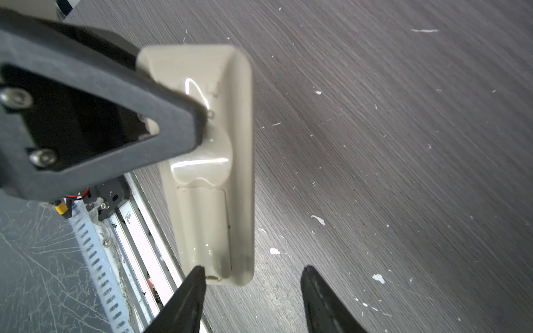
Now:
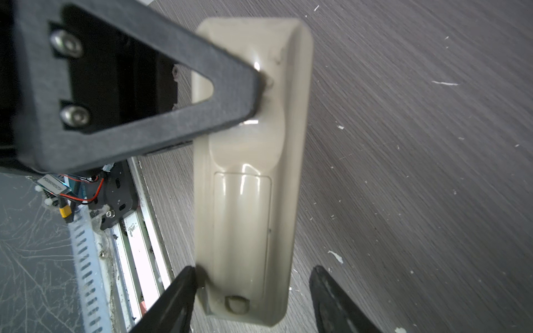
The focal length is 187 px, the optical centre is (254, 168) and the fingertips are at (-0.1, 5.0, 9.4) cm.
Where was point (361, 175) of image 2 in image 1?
[339, 140]
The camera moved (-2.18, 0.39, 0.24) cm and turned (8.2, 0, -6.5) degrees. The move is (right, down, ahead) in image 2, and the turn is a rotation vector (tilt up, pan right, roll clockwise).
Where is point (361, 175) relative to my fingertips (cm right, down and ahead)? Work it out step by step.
Same point in image 1: (339, 140)
Lens distortion: small
Corrected for the turn = (339, 140) rotated by (-8.2, 0, 6.5) degrees = (339, 177)
Shift in x = 339 − 361 = -22 px
Pixels from centre = 339 − 254 = 85 px
Depth = (focal length × move right − pixels from centre × move ahead) / shift = (187 × (-2.18) − 85 × 0.24) / (-22) = (-407.66 − 20.4) / (-22) = -428.06 / (-22) = 19.5 cm
Right of the camera = (x − centre x) × depth / focal length = (361 − 254) × 19.5 / 187 = 11.2 cm
Down from the camera = (y − centre y) × depth / focal length = (175 − 168) × 19.5 / 187 = 0.7 cm
From the fingertips = (right, down, depth) − fingertips = (11.2, 0.7, 19.5) − (-0.1, 5.0, 9.4) = (11.3, -4.3, 10.1) cm
Between the fingers? no
